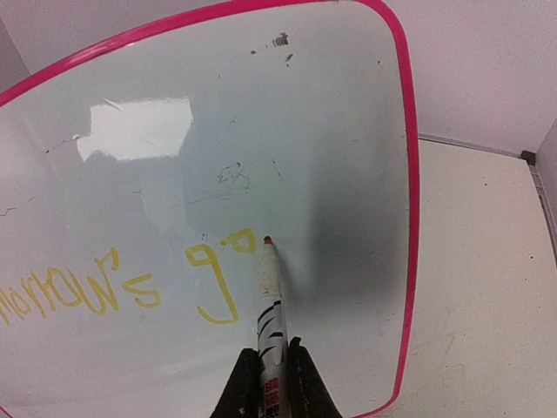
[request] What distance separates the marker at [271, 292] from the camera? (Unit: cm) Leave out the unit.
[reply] 10.7
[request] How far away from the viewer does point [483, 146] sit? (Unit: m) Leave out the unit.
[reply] 0.427
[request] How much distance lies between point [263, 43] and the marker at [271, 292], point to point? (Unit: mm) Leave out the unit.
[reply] 95
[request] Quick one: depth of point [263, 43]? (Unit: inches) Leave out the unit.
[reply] 4.1
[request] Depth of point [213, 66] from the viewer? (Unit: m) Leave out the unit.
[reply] 0.107
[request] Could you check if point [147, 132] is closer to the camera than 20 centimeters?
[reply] yes
